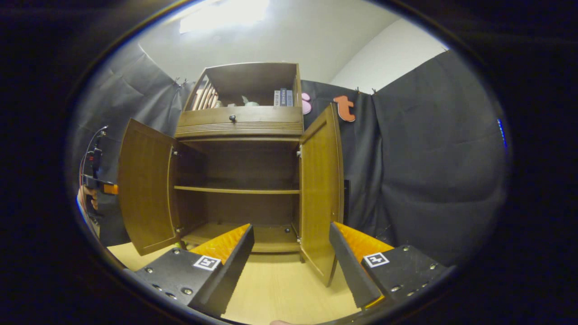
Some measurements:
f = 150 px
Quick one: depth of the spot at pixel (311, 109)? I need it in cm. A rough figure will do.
102
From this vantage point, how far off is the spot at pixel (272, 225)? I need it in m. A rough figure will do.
0.79
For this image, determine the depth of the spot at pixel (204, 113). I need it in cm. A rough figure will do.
51
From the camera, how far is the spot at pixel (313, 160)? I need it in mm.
403
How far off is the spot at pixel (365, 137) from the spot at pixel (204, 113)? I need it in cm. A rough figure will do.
108
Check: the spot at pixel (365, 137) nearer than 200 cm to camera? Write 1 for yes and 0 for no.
1
